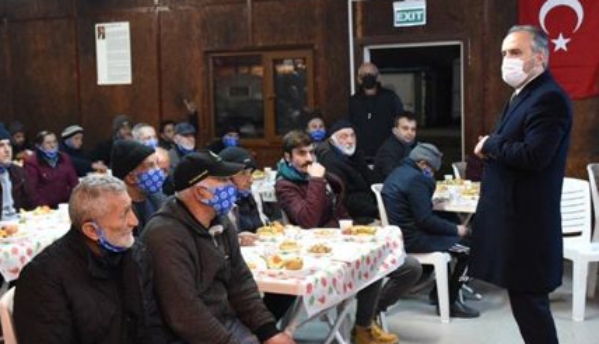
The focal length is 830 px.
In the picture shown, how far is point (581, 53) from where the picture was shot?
27.3 ft

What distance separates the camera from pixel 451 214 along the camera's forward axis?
7.39 m

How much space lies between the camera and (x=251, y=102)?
33.6ft

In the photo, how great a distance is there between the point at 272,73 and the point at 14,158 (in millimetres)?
3463

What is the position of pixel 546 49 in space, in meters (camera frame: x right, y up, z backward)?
(1.15, 0.57, -3.99)

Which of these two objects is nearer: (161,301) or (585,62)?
(161,301)

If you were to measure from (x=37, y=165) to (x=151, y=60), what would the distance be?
11.9 feet

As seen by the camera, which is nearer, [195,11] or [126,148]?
[126,148]

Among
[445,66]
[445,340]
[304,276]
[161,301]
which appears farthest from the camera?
[445,66]

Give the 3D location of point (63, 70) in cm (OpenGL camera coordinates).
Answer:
(-320, 138, -1124)

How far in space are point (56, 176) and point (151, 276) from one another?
14.9 ft

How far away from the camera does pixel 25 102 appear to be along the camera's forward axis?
11524 mm

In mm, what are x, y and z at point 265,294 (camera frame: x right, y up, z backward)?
(-182, -649, -4382)

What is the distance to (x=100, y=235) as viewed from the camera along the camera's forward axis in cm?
285

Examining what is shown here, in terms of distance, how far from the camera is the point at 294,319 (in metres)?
3.77

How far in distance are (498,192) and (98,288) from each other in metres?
2.02

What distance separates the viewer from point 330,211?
18.8ft

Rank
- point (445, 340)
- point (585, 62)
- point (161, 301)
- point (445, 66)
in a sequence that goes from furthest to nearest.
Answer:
point (445, 66), point (585, 62), point (445, 340), point (161, 301)

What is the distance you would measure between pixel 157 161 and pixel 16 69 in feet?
25.7

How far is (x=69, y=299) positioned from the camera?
2.76m

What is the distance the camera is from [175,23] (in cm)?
1039

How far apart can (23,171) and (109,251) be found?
3.92 meters

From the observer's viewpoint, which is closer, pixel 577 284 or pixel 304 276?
pixel 304 276
